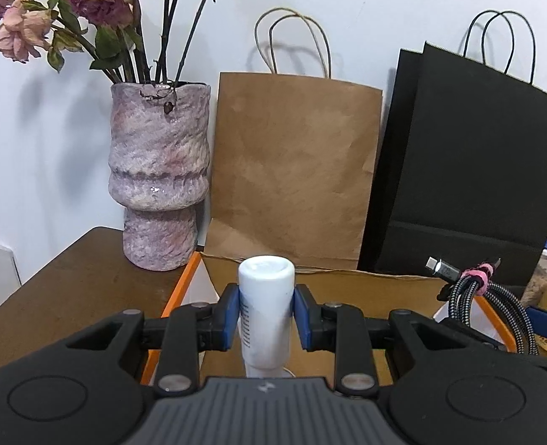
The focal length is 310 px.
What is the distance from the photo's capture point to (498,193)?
0.302 metres

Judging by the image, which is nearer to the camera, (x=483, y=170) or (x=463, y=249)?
(x=483, y=170)

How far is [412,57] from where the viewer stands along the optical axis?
0.990 ft

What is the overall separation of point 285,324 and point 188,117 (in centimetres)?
26.6

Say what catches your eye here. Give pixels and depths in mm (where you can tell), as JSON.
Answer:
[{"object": "black paper bag", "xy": [475, 165], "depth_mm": 296}, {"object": "cable", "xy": [487, 307]}, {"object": "pink vase", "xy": [160, 182], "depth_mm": 337}, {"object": "white bottle", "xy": [265, 312], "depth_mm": 137}, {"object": "brown paper bag", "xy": [294, 168], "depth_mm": 368}, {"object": "open cardboard box", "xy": [353, 282], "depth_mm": 338}]

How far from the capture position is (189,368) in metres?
0.065

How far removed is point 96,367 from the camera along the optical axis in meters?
0.059

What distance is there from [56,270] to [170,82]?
0.963ft

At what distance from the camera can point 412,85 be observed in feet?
0.954

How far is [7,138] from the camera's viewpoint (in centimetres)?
47.0

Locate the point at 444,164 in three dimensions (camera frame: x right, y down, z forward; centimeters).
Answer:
(18.6, -6.2, 30.1)

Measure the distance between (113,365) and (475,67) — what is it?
38.3cm

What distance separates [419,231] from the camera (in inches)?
13.01

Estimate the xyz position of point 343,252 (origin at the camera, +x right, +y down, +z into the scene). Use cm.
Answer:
(8.8, 3.8, 38.8)

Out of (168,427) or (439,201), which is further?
(439,201)

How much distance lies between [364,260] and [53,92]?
0.589 meters

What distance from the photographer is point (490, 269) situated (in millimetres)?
186
